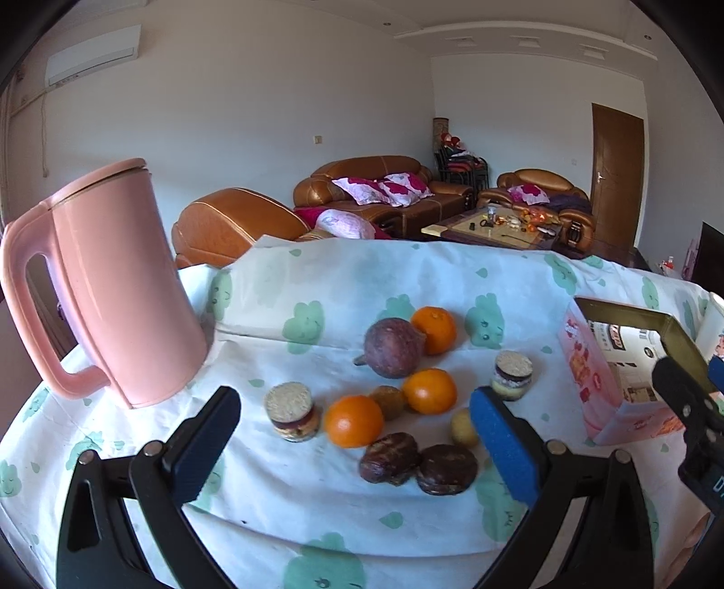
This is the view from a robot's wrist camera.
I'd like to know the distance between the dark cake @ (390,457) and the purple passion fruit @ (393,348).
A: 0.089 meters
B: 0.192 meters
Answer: A
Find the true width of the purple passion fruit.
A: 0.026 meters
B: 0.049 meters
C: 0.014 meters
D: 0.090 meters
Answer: B
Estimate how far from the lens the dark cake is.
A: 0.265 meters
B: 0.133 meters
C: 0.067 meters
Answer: B
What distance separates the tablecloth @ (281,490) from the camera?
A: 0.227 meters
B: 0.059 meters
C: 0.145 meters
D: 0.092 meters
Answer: C
